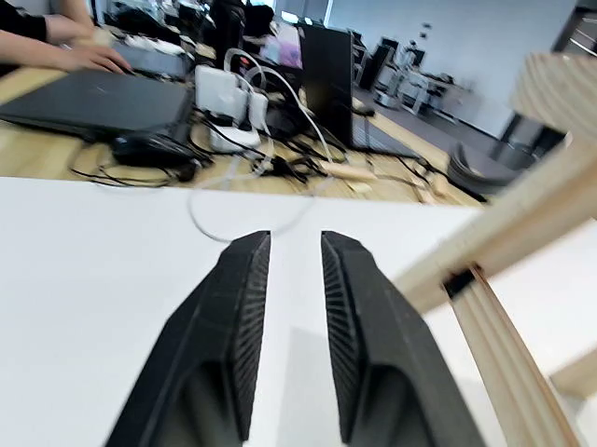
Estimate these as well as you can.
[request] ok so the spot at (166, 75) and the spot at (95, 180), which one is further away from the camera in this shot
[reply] the spot at (166, 75)
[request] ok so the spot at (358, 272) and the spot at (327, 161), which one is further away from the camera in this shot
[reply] the spot at (327, 161)
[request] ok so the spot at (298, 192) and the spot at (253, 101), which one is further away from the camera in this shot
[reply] the spot at (253, 101)
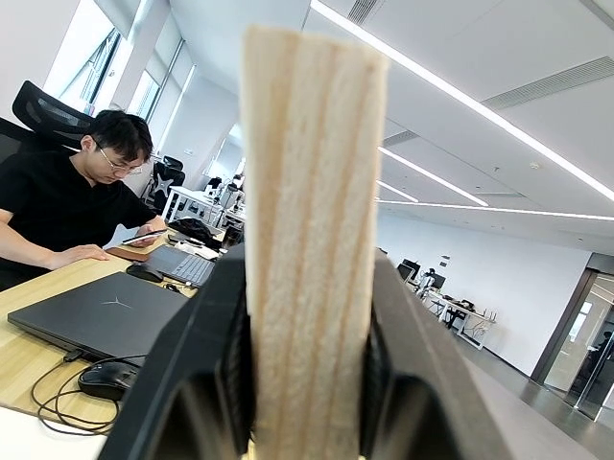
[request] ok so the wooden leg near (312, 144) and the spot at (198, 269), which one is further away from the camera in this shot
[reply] the spot at (198, 269)
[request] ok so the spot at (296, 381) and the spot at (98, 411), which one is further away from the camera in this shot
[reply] the spot at (98, 411)
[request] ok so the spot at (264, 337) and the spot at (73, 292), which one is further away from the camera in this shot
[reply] the spot at (73, 292)
